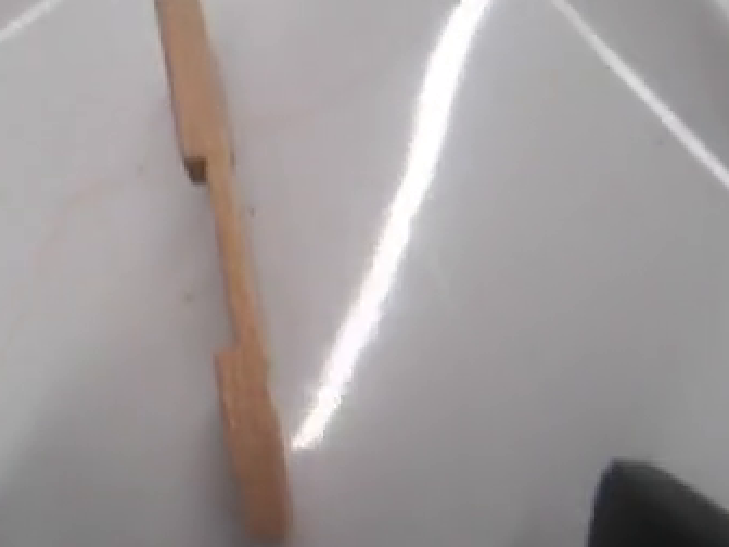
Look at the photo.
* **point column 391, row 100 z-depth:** 17 cm.
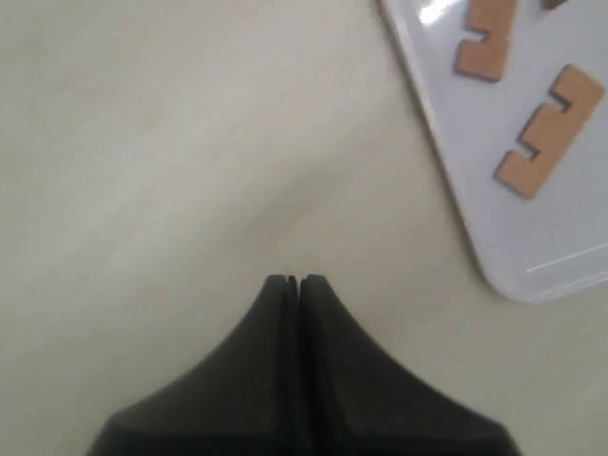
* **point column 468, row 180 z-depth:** 26 cm.
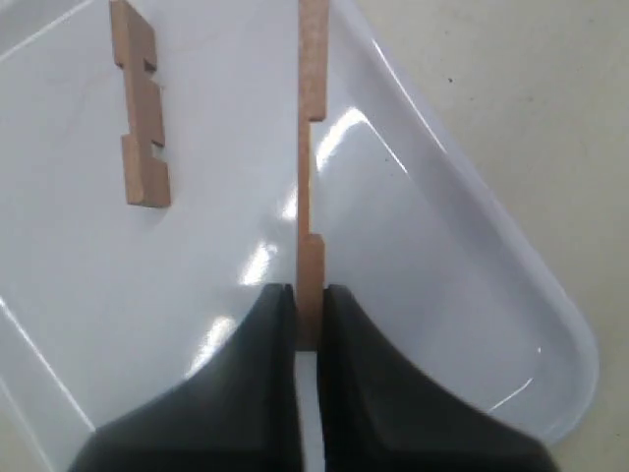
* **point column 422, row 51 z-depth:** 19 cm.
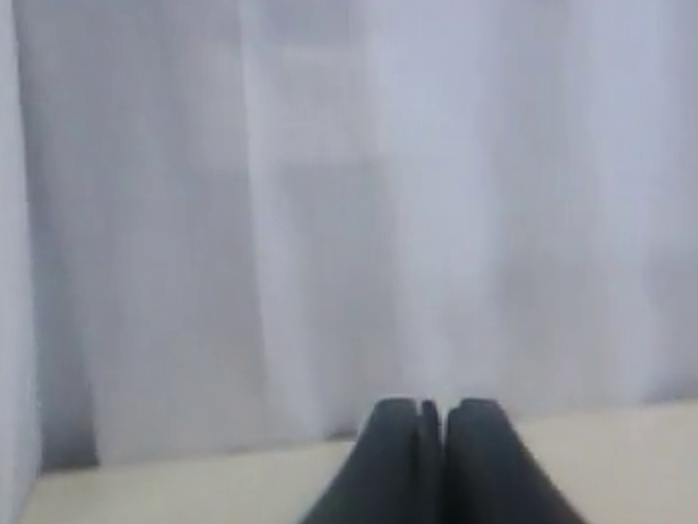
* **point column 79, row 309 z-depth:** 64 cm.
